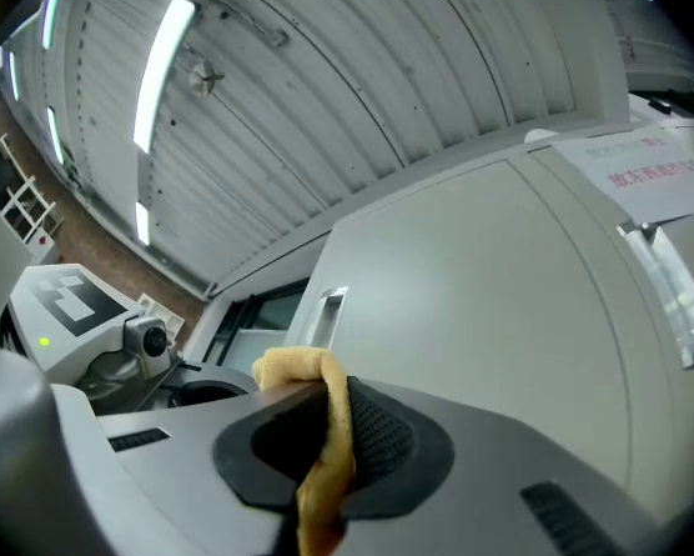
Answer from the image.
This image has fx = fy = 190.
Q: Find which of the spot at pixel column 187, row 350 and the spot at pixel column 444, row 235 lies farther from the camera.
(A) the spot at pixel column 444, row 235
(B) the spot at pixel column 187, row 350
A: B
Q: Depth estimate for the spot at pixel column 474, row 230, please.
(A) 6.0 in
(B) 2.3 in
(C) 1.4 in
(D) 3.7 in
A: A
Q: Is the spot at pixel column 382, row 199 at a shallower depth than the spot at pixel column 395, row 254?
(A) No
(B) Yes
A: A
